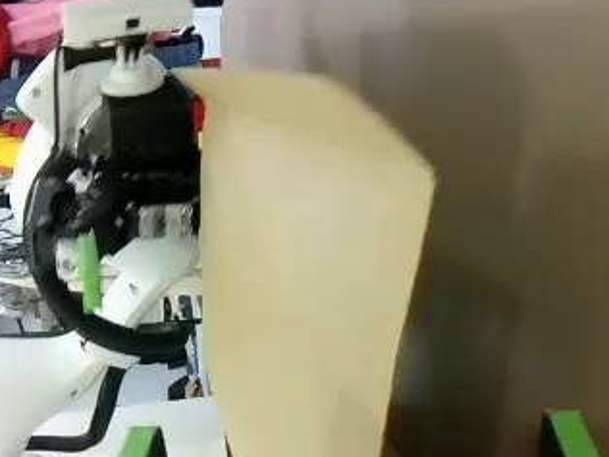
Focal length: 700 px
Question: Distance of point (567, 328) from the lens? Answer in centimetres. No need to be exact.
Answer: Maybe 20 cm.

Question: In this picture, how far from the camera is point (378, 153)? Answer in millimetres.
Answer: Maybe 140 mm.

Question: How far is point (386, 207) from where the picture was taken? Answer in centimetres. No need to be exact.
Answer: Its depth is about 14 cm.

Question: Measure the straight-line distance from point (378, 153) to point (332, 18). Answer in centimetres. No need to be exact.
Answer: The distance is about 28 cm.

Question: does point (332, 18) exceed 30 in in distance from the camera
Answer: No

